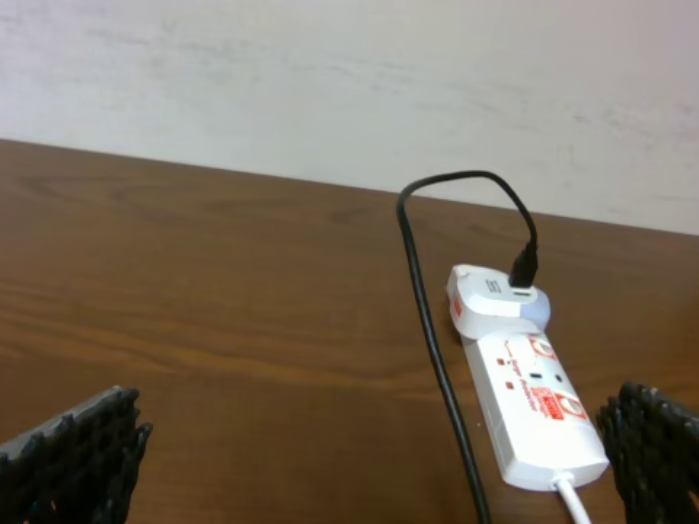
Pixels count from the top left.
Q: The spot at pixel column 166, row 224 closer than 0.96 m to the lens?
A: Yes.
Q: Depth to the spot at pixel column 571, row 306, please.
A: 0.451 m.
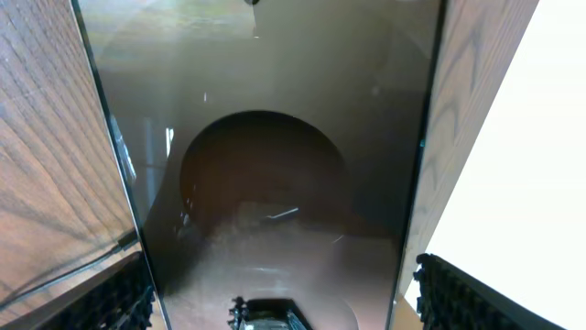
Q: The spot at pixel column 449, row 93 closer than 0.95 m to the lens?
A: Yes.
Q: Depth to the spot at pixel column 514, row 30, please.
A: 0.363 m.
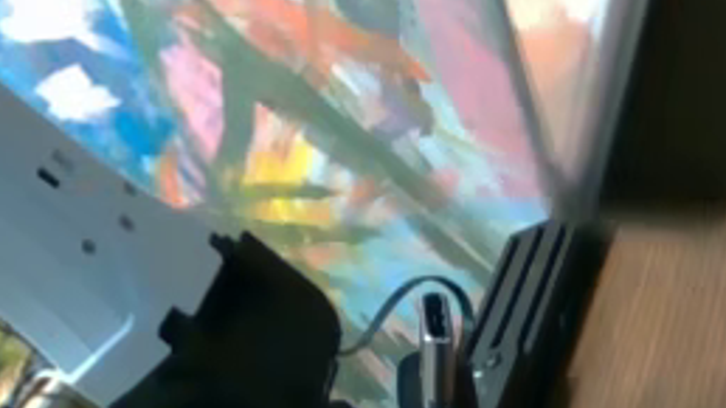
Q: The spot at pixel column 446, row 18 closer than 2 m to the lens?
A: Yes.
Q: Depth to the spot at pixel column 341, row 164, please.
A: 1.161 m.
